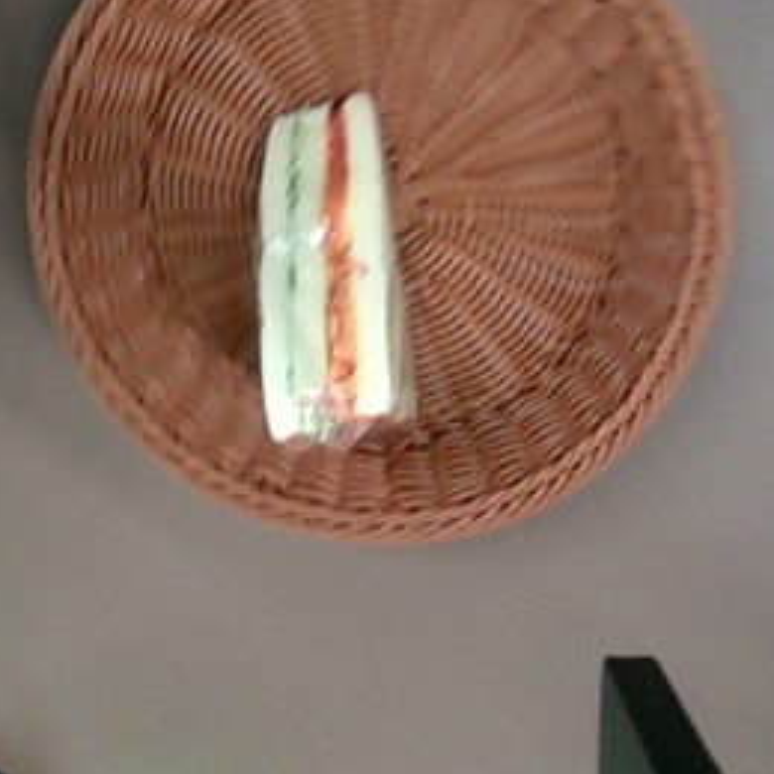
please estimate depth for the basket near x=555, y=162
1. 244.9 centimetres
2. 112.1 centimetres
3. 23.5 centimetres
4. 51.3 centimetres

4. 51.3 centimetres

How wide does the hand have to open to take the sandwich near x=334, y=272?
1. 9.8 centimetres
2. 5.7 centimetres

2. 5.7 centimetres

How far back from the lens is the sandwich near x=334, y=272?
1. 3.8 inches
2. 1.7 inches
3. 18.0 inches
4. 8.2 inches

3. 18.0 inches

